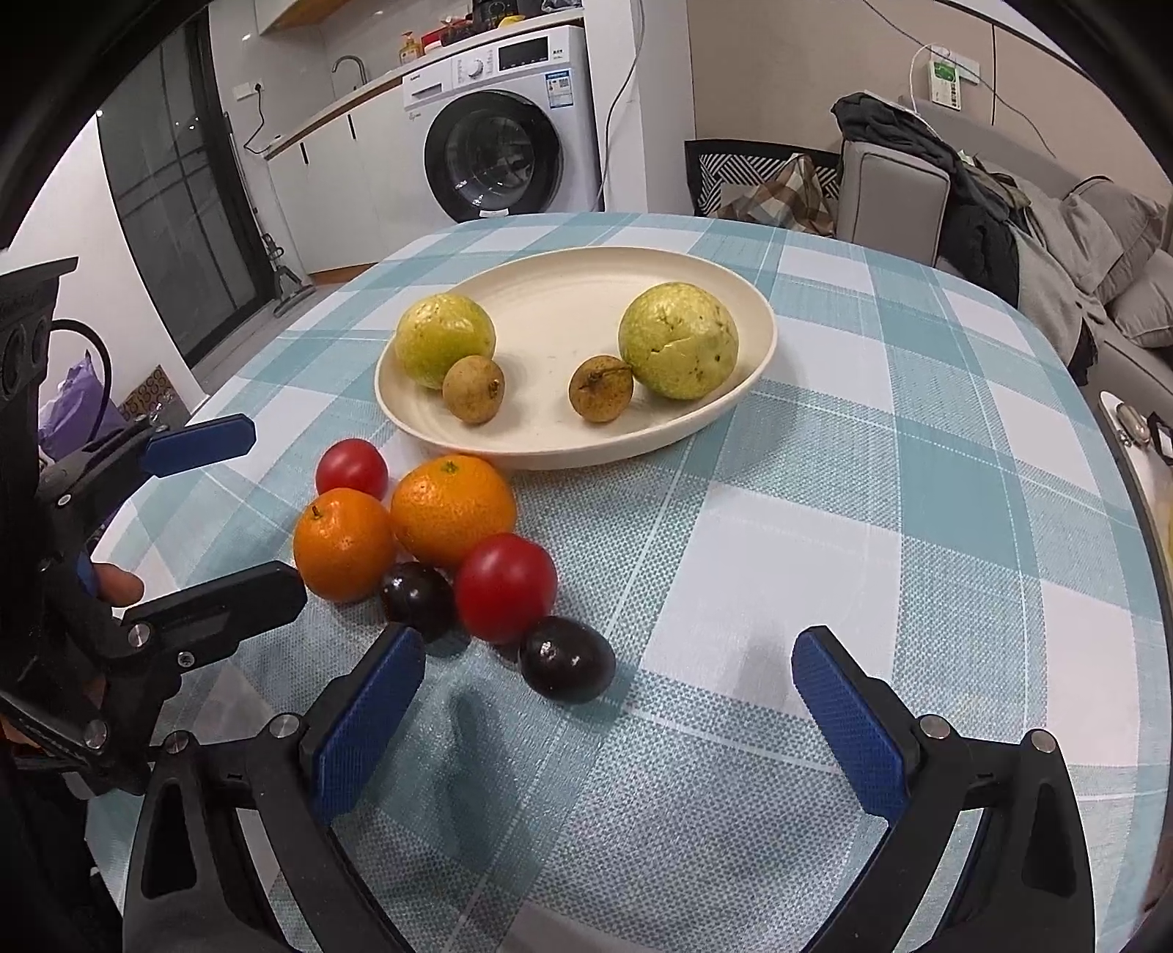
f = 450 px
Operator: I'd like to know the width of the tomato at (504, 587).
Robot: about 0.032 meters
Operator: Taking depth into account, what's the distance between the tomato at (504, 587) and the round table at (844, 514)?
Robot: about 0.127 meters
Operator: What depth would a depth sensor at the camera report for the plum at (567, 658)?
Robot: about 0.109 meters
Operator: Say how far the plum at (567, 658) is from the washing machine at (506, 140).
Robot: about 1.578 meters
Operator: Estimate how far from the lens the round table at (844, 514) is.
Robot: about 0.157 meters
